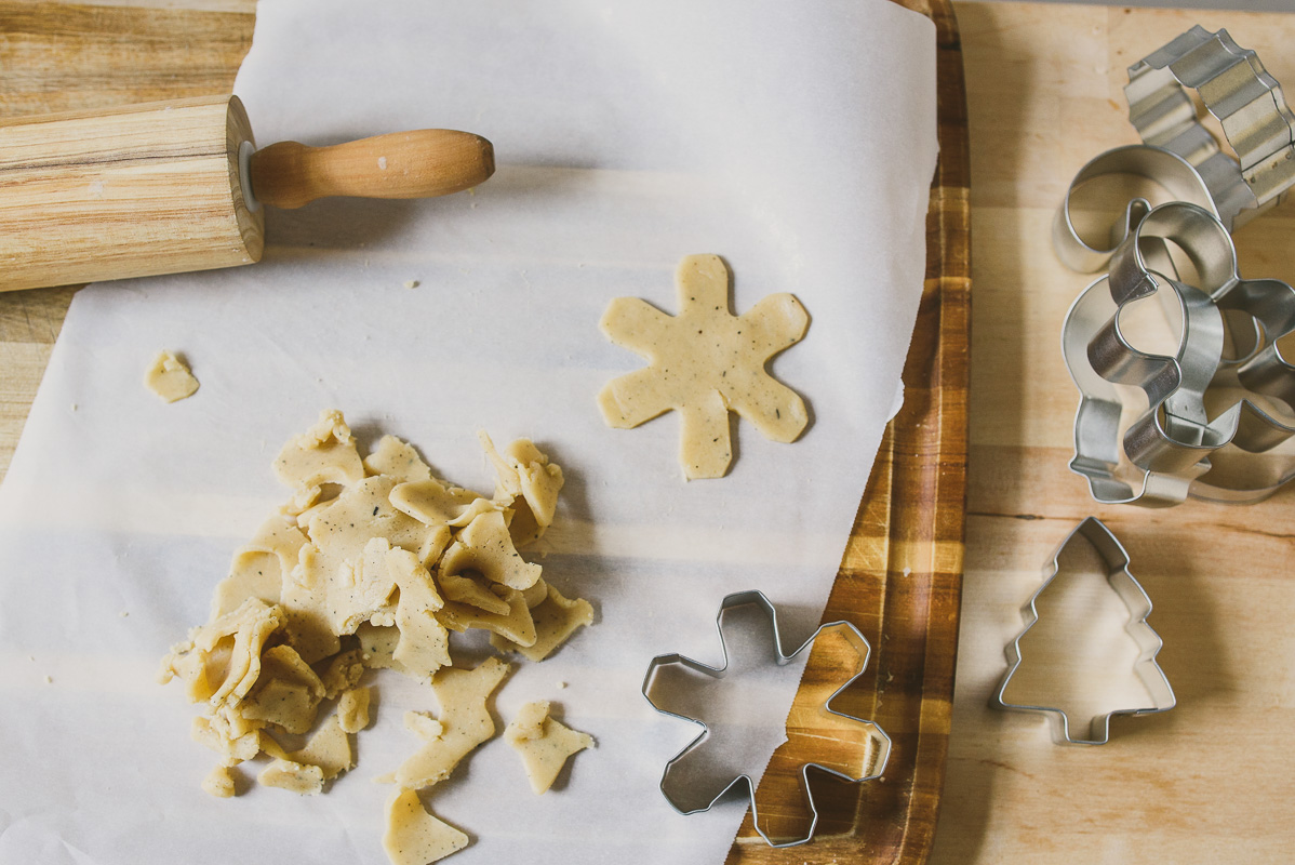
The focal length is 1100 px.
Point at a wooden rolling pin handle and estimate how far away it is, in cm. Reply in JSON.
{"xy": [372, 169], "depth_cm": 36.8}
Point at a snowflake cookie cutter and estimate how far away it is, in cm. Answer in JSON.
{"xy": [824, 707], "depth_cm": 37.7}
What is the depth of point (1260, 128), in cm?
38.4
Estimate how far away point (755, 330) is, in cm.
39.2
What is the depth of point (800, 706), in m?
0.38
